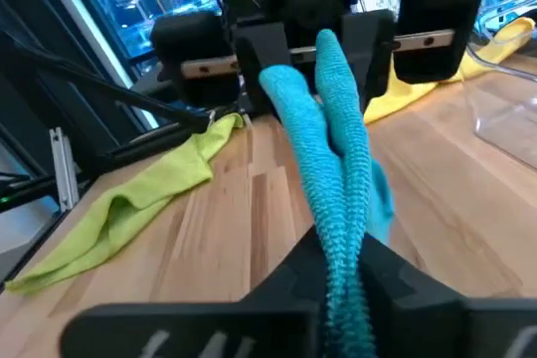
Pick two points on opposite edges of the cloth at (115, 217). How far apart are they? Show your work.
True size ≈ 37.6 cm
Edges: (23, 292), (240, 118)
Size in pixels = √((240 - 23)² + (292 - 118)²) = 278 px
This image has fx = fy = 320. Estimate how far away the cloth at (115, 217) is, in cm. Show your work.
Depth = focal length · true size / size in pixels = 320 · 37.6 / 278 = 43.3 cm
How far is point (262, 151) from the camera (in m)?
0.467
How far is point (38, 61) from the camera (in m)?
0.514
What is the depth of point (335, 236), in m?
0.085
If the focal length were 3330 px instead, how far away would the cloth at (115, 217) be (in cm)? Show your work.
Depth = focal length · true size / size in pixels = 3330 · 37.6 / 278 = 450.4 cm
